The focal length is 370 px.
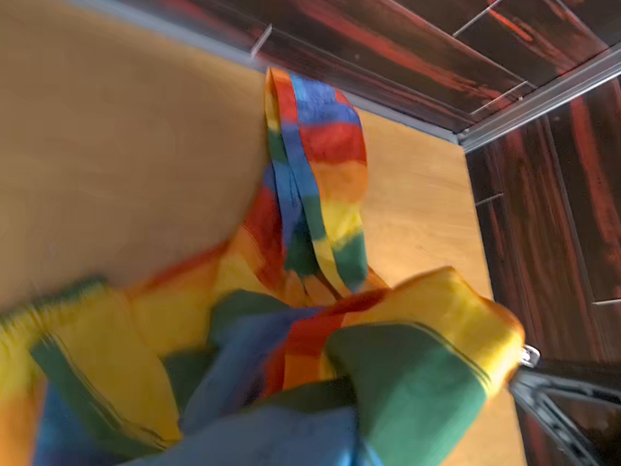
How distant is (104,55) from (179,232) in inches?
7.38

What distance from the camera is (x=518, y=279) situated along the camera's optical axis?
703mm

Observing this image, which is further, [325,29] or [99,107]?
[325,29]

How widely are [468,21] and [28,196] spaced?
539 mm

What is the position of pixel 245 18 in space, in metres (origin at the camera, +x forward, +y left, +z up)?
(0.460, 0.078, 0.244)

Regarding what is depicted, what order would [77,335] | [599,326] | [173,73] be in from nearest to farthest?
1. [77,335]
2. [173,73]
3. [599,326]

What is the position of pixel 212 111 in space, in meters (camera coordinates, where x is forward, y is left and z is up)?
(0.447, 0.116, 0.134)

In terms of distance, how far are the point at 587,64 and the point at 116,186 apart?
2.394 feet

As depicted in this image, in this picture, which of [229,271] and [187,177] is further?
[187,177]

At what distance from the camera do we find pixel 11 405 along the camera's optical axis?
0.27 metres

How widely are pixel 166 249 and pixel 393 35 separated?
0.39 meters

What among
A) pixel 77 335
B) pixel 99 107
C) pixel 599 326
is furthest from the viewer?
pixel 599 326

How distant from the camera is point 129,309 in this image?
329 millimetres

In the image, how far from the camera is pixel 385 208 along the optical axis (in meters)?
0.58

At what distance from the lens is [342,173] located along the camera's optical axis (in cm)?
48.5

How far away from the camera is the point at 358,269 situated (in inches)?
18.55

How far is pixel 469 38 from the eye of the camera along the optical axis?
1.730 ft

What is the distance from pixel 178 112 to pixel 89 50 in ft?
0.32

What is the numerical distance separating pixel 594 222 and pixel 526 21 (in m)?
0.33

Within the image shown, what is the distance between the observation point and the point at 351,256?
471 mm

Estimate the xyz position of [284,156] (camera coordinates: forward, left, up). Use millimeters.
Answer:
(467, 30, 88)

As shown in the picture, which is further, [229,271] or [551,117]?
[551,117]

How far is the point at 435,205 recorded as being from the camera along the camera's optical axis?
662 mm
